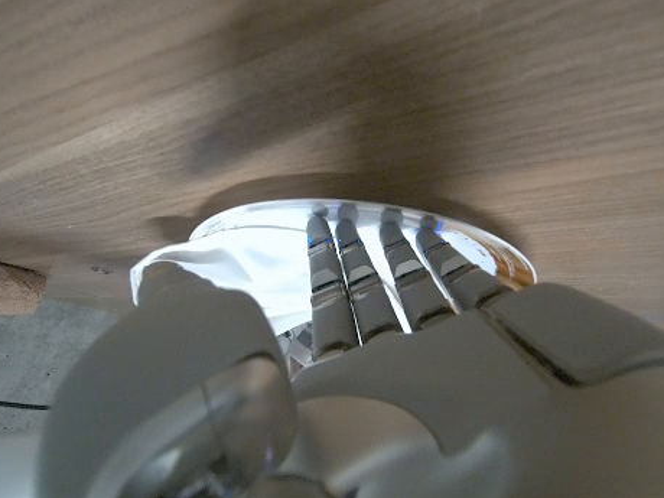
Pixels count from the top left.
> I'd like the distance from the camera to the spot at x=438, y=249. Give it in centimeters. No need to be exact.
12 cm.
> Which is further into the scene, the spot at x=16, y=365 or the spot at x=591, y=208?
The spot at x=16, y=365.
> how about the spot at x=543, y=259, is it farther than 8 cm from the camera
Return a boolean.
True
